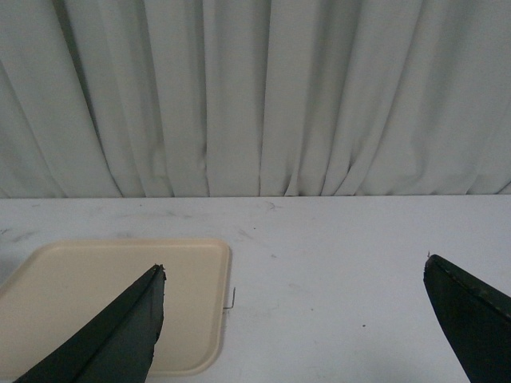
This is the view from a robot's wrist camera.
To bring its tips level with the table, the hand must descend 26 cm.
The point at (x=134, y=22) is 31 cm above the table.
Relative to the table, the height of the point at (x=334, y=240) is 0 cm.
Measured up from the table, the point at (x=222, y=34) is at 30 cm.
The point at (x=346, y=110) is 18 cm above the table.
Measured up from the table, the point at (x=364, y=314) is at 0 cm.
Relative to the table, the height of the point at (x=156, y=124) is 16 cm.
